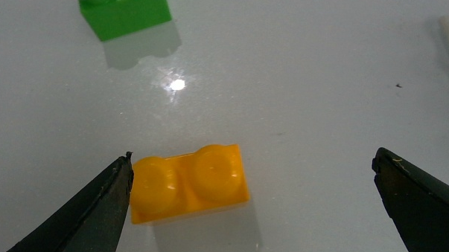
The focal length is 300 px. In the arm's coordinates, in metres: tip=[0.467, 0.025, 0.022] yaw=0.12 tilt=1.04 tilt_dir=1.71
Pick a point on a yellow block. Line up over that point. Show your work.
Yellow block: at (189, 183)
Spot straight below the gripper: (237, 182)
Offset right in the picture ~ -0.024 m
Offset up in the picture ~ 0.001 m
Picture right, in the arm's axes = (cos(yaw), sin(yaw)) = (cos(0.12), sin(0.12)) = (0.993, 0.120)
Picture up, in the arm's axes = (-sin(yaw), cos(yaw)) = (-0.120, 0.993)
Move = offset right * picture right + offset up * picture up = -0.024 * (0.993, 0.120) + 0.001 * (-0.120, 0.993) = (-0.024, -0.002) m
Goal = tip + move = (0.467, 0.025) + (-0.024, -0.002) = (0.443, 0.023) m
Length of the move = sqrt((-0.024)**2 + (-0.002)**2) = 0.024 m
Lined up before the move (within 0.02 m)? 0.024 >= 0.02, so no
